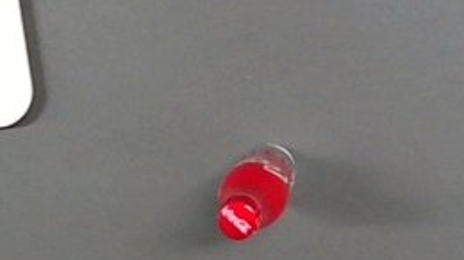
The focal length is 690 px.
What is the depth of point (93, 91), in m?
0.62
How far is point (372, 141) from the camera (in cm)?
61.7
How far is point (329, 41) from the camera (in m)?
0.60
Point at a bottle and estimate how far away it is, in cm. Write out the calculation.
Location: (256, 187)
Edge pixels: (231, 168), (279, 216)
Size in pixels = √((279 − 231)² + (216 − 168)²) = 68 px
Actual size ≈ 5.2 cm
Depth = focal length × actual size / size in pixels = 690 × 5.2 / 68 = 52.8 cm
